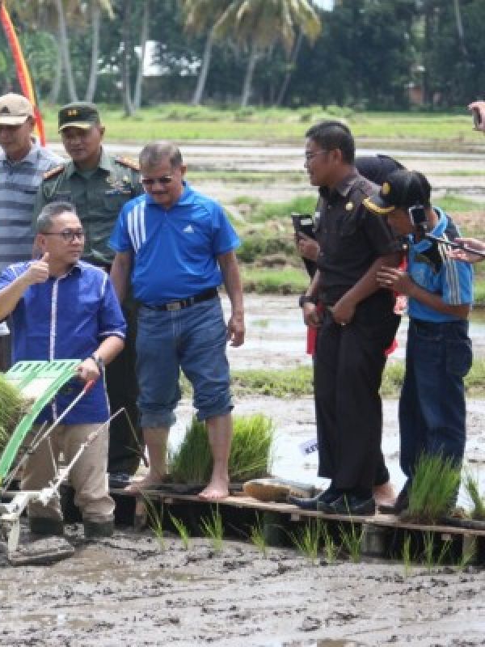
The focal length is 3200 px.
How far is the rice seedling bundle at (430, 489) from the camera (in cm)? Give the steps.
Endpoints: (441, 455), (421, 523)
Real span ≈ 30.7 cm
Span in pixels = sqrt((441 - 421)^2 + (523 - 455)^2) = 71 px
Distance from the camera = focal length * real span / span in pixels = 3200 * 30.7 / 71 = 1383.7 cm
